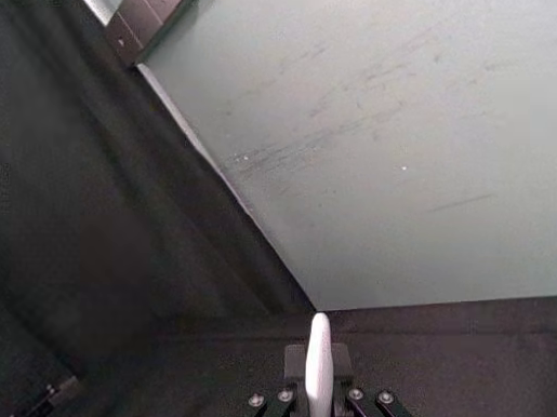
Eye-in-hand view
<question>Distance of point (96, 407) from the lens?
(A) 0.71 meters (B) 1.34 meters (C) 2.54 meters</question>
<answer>A</answer>
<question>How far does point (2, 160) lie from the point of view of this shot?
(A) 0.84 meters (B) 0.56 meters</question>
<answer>A</answer>
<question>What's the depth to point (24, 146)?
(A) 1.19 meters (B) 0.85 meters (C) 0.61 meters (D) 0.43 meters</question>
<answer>B</answer>
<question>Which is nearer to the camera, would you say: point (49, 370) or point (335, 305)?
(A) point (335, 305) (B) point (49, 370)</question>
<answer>B</answer>
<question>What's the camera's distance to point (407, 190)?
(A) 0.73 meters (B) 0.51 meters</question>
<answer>A</answer>
